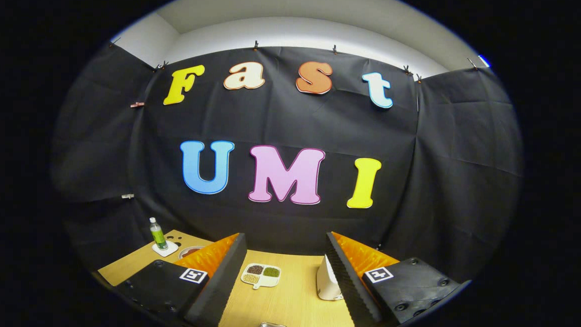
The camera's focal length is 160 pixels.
| depth order the divided dish at pixel (x=261, y=275) vs the surface at (x=216, y=101) - farther | The surface at (x=216, y=101) |
| dist the coaster at pixel (x=166, y=252) to the divided dish at pixel (x=261, y=275) | 0.52 meters |
| nearest to cam (the surface at (x=422, y=167)|the coaster at pixel (x=166, y=252)) | The coaster at pixel (x=166, y=252) |
